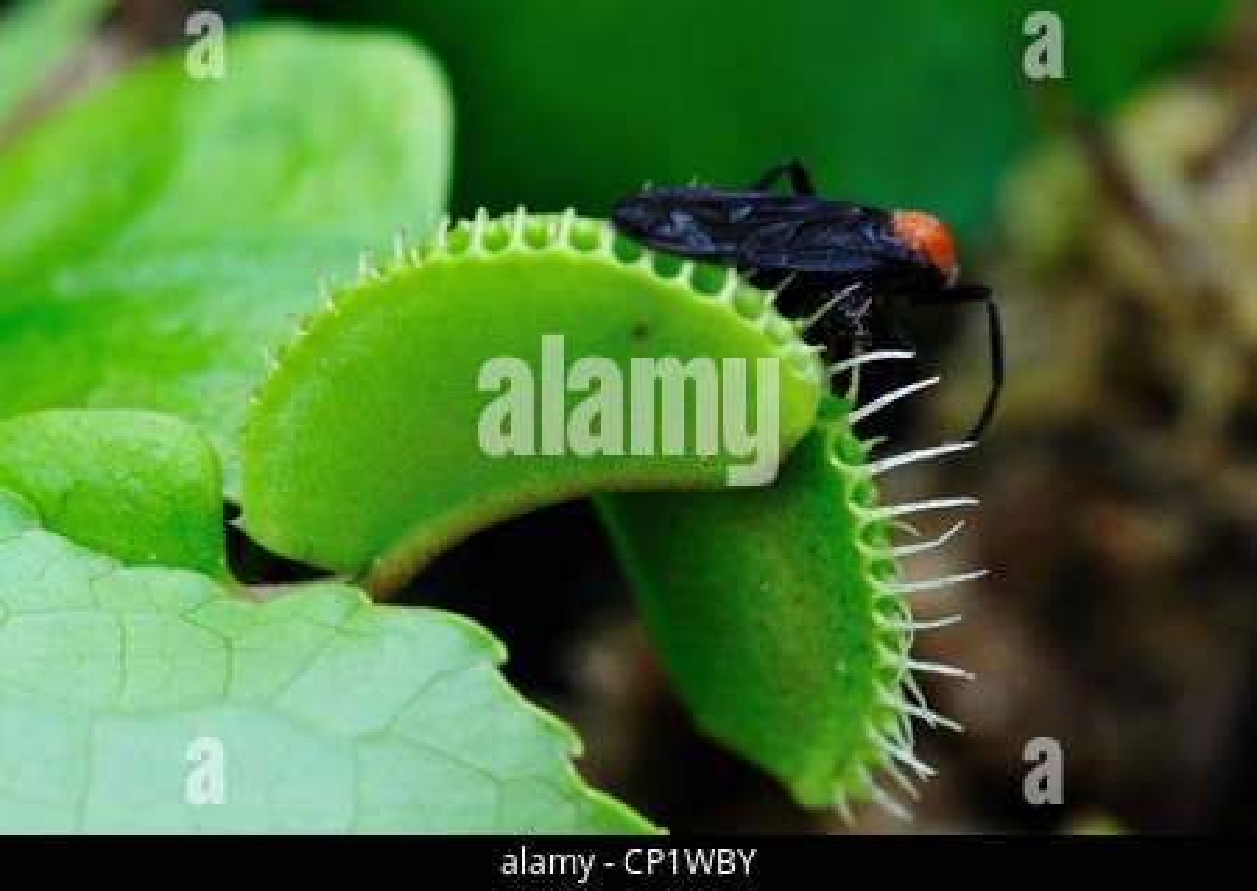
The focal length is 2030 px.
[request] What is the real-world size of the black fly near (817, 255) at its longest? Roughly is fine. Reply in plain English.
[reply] It measures roughly 13 mm.
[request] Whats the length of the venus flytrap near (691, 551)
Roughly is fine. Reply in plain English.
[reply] Roughly 23 mm at its longest.
